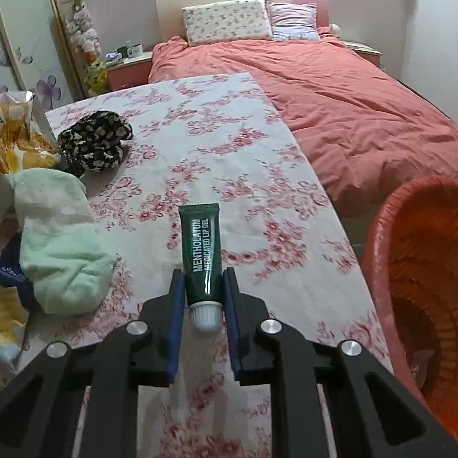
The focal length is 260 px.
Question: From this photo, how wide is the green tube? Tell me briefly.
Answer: Best guess: 1.8 centimetres.

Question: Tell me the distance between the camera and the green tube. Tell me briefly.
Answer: Depth: 14.3 centimetres.

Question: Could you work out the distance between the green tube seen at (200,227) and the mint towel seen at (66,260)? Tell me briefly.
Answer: Straight line: 8.6 centimetres.

